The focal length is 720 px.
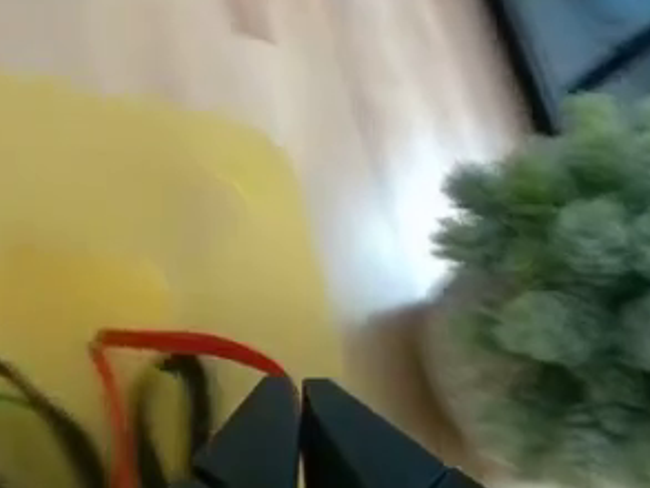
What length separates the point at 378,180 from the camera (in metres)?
0.34

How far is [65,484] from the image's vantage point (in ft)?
0.61

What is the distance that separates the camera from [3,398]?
188 mm

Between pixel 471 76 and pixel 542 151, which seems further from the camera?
pixel 471 76

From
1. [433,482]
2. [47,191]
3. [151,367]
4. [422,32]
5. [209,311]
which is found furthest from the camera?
[422,32]

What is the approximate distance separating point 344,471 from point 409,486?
0.035 feet

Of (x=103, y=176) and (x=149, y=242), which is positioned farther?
(x=149, y=242)

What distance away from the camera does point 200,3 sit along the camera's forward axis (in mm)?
328

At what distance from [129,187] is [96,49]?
0.10 meters

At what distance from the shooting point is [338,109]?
0.35 m

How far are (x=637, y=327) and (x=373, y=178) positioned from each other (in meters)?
0.16

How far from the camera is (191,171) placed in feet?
0.68

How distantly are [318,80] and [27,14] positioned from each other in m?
0.14

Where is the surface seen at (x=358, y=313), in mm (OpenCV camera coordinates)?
(13, 28, 290)

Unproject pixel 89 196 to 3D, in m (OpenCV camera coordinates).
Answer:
(-0.066, -0.013, 0.199)

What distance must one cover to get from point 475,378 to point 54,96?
15.5 cm

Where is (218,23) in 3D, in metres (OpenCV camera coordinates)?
(-0.049, -0.099, 0.329)

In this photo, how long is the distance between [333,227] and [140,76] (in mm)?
99

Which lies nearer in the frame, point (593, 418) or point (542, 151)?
point (593, 418)

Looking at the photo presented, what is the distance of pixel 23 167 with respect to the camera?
18.0 cm

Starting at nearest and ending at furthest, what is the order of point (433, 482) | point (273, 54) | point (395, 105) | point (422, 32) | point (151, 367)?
1. point (433, 482)
2. point (151, 367)
3. point (273, 54)
4. point (395, 105)
5. point (422, 32)

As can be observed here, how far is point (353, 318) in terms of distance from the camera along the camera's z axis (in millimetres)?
289

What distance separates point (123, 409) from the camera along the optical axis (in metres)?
0.21
